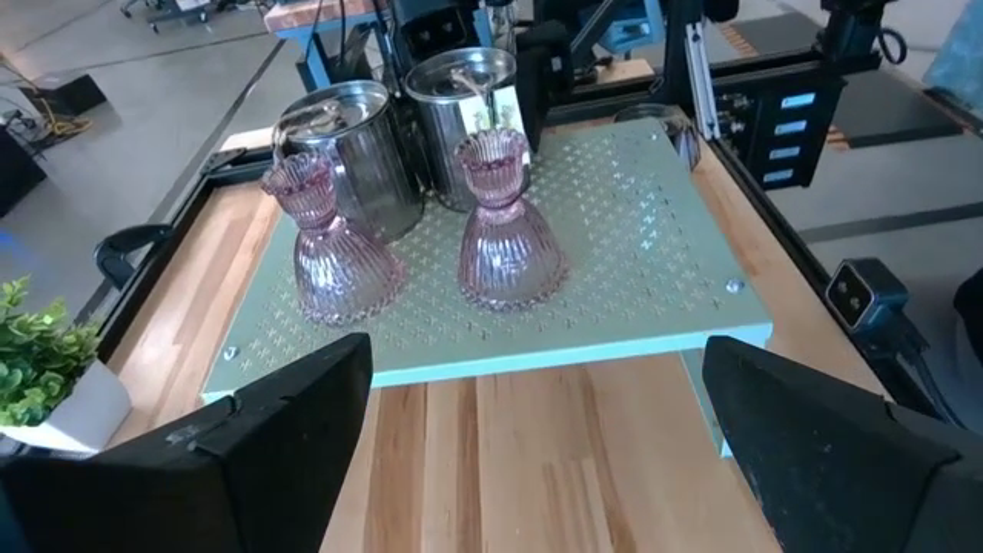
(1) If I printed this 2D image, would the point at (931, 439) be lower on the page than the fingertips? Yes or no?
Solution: Yes
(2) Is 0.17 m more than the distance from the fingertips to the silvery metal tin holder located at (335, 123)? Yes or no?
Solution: No
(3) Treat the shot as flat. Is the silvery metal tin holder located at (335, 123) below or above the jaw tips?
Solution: Above
